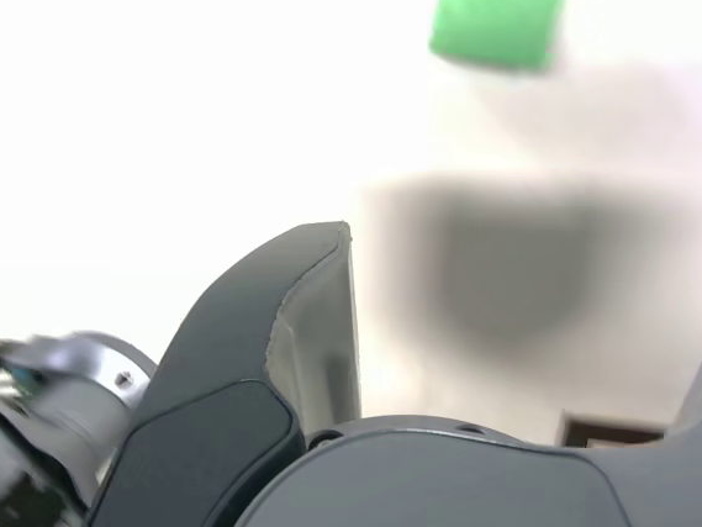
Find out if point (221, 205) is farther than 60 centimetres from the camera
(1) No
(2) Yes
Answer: 1
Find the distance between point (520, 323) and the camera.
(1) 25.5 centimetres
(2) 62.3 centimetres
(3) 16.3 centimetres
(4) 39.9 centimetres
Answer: 1
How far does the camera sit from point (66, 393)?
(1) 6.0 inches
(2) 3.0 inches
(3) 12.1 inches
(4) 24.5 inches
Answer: 3
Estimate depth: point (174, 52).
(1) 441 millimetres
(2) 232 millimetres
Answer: 2
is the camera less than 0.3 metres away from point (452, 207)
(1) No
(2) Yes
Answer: 2
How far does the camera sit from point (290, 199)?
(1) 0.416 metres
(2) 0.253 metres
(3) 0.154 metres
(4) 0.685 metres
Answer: 2
